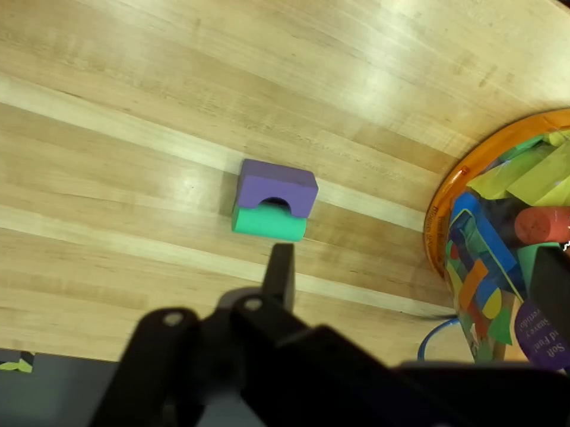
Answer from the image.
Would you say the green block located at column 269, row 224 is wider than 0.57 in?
Yes
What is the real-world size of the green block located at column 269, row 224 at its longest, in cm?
7.7 cm
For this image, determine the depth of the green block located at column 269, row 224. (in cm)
45.0 cm
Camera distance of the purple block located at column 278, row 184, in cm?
42.8 cm
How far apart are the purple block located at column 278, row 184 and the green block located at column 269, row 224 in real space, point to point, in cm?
4.7 cm
